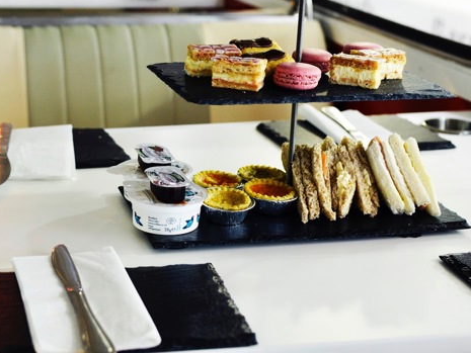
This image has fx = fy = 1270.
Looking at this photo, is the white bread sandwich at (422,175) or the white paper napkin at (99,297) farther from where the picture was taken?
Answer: The white bread sandwich
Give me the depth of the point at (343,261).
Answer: Approx. 106.6cm
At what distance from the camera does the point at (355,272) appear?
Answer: Approx. 104.7cm
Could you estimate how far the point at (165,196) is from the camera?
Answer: Approx. 108.8cm
